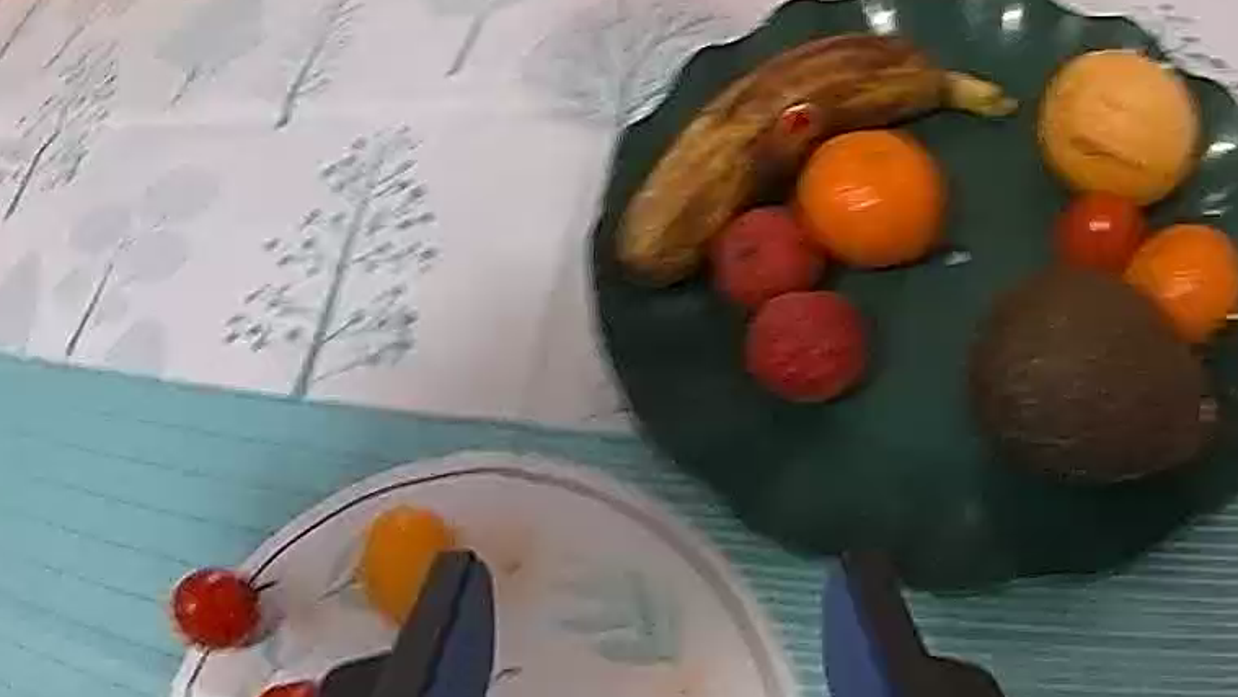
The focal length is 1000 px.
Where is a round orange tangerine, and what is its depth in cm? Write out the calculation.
Location: (865, 185)
Endpoints: (795, 198), (945, 198)
Size in pixels = 945 - 795 = 150 px
True size ~ 4.7 cm
Distance from the camera = focal length * true size / size in pixels = 1000 * 4.7 / 150 = 31.3 cm
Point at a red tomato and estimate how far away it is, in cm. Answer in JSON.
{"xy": [1101, 229], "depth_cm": 29.1}
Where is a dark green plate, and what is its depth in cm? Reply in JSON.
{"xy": [893, 464], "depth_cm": 28.7}
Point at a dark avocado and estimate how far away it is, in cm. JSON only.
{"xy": [1082, 382], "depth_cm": 23.7}
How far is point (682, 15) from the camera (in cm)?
41.9
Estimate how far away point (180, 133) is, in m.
0.441
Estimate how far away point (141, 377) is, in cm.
36.2
